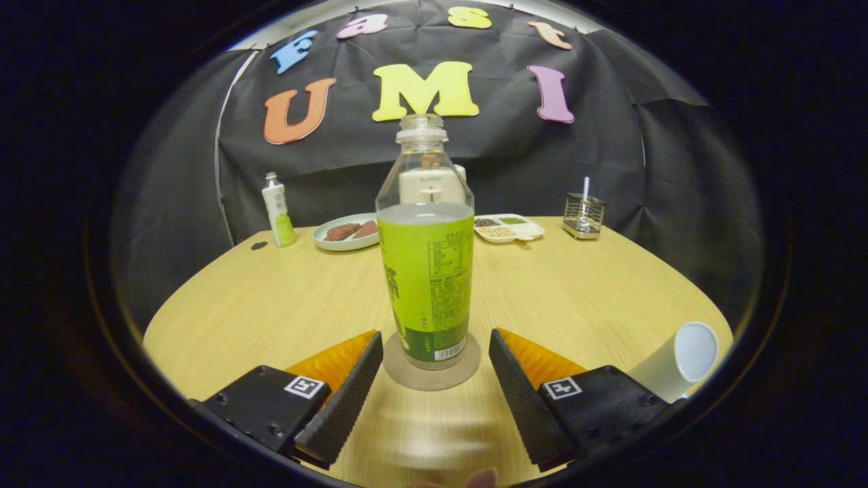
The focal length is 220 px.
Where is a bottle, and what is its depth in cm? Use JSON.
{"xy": [426, 197], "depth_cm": 11.0}
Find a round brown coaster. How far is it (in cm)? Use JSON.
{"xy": [429, 380], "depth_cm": 14.8}
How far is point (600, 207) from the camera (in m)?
0.390
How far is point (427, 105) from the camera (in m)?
0.538
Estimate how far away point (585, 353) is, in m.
0.154
